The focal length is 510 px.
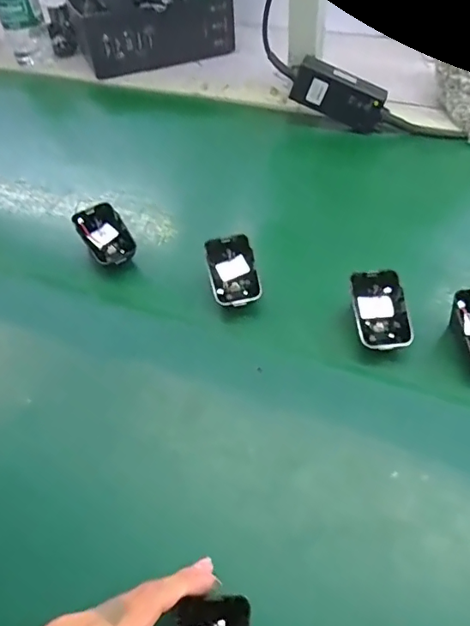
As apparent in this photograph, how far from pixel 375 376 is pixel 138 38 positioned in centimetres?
66.0

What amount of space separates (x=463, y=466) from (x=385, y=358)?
0.103 m

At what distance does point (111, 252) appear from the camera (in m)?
0.510

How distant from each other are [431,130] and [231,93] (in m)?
0.285

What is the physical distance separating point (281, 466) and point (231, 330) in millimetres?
135

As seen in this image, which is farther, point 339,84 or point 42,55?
point 42,55

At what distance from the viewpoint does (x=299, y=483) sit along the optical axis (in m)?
0.358

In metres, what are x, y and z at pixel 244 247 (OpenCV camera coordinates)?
(0.008, -0.062, 0.475)

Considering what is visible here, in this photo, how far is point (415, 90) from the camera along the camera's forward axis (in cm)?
72.2

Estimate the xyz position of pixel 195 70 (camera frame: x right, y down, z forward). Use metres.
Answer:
(-0.062, -0.385, 0.792)

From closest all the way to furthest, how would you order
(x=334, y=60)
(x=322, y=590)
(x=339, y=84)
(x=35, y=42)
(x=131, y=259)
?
(x=322, y=590) → (x=131, y=259) → (x=339, y=84) → (x=334, y=60) → (x=35, y=42)

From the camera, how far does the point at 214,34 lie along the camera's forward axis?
2.657 feet

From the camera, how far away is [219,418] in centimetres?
39.7

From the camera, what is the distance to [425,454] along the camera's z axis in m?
0.364

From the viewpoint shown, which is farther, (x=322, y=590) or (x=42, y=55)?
(x=42, y=55)

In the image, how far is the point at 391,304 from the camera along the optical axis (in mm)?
436

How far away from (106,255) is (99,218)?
4.7cm

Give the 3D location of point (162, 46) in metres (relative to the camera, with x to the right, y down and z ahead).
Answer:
(-0.115, -0.423, 0.791)

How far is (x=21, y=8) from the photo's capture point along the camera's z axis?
2.625 ft

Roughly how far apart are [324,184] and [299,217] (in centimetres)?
6.2

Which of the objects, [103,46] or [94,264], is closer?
[94,264]

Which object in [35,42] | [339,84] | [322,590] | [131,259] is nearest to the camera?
[322,590]

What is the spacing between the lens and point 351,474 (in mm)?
356
